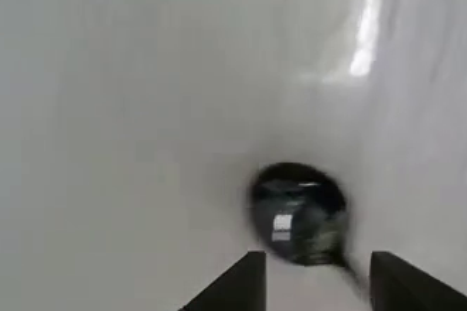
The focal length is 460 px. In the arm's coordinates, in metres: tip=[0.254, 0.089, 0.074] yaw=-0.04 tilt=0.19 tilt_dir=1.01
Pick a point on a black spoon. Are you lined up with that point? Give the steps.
Black spoon: pixel (296, 198)
Spot straight below the gripper: (289, 210)
Error right in the image ≈ 0.003 m
Error up in the image ≈ 0.004 m
Image right, in the arm's axes = (cos(yaw), sin(yaw)) = (cos(-0.04), sin(-0.04)) = (0.999, -0.040)
Image up, in the arm's axes = (-sin(yaw), cos(yaw)) = (0.040, 0.999)
Move = error right × image right + error up × image up = 0.003 × (0.999, -0.040) + 0.004 × (0.040, 0.999) = (0.003, 0.004) m
Target = tip + move = (0.254, 0.089) + (0.003, 0.004) = (0.257, 0.093) m
Distance to move = √(0.003² + 0.004²) = 0.005 m
Lined up (within 0.02 m)? 0.005 < 0.02, so yes
